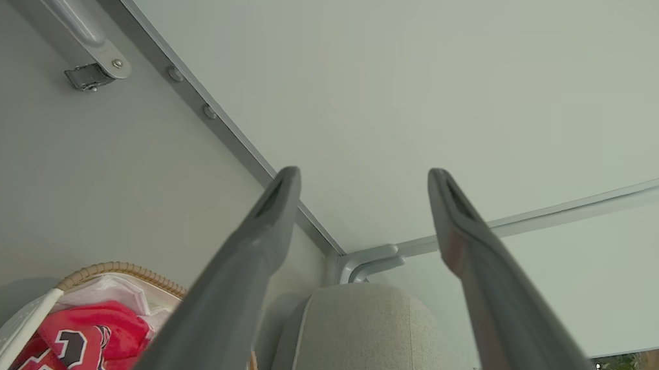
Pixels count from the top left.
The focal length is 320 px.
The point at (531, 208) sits 75.3 cm from the camera.
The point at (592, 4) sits 42.1 cm from the camera.
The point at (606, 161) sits 62.1 cm from the camera.
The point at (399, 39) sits 51.5 cm from the camera.
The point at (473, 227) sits 7.6 cm from the camera.
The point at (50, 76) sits 47.6 cm from the camera.
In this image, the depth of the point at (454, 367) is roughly 63.2 cm.
